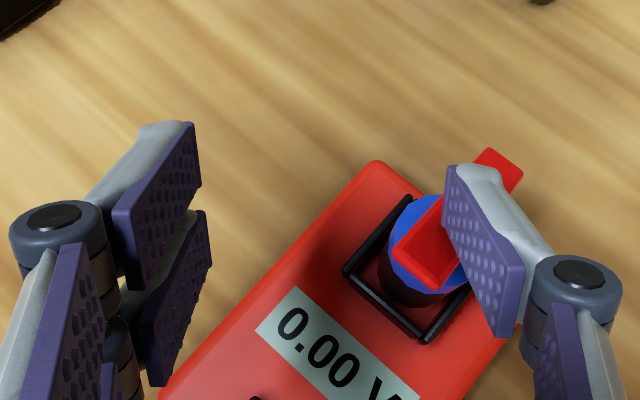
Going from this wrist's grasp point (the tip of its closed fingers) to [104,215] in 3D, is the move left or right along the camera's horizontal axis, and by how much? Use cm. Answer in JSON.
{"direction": "left", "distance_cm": 4.2}

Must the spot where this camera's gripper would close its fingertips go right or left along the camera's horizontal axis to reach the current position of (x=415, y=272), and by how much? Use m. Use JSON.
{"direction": "right", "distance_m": 0.024}

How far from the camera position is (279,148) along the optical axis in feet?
0.948

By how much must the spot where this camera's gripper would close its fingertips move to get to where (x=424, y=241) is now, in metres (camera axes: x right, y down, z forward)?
(0.027, 0.005, 0.011)

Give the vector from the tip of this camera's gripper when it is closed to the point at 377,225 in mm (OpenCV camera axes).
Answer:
(25, 5, 111)

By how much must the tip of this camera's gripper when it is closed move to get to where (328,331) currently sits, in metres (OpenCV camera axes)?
(0.003, 0.050, 0.096)

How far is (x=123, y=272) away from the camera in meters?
0.107

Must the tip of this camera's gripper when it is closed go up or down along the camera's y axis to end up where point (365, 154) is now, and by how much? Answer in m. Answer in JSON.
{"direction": "up", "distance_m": 0.031}

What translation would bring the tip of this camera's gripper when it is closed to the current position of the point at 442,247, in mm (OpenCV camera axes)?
(32, 7, 12)

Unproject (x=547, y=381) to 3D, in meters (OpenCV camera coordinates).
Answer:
(0.037, 0.030, 0.087)

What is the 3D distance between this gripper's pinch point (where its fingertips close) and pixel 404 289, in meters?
0.080

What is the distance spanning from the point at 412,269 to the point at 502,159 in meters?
0.063

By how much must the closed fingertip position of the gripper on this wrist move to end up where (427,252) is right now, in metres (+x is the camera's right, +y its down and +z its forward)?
(0.028, 0.008, 0.009)

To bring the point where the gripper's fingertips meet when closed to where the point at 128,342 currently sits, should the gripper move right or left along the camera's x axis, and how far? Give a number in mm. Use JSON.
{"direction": "left", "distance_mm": 38}

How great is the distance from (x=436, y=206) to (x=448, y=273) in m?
0.023

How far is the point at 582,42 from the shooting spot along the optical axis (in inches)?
12.19

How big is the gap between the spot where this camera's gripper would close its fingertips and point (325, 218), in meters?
0.113

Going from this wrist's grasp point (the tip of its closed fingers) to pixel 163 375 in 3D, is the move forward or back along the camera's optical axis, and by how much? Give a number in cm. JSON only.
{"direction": "back", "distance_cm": 1.9}

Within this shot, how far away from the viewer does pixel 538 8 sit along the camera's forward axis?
1.041ft
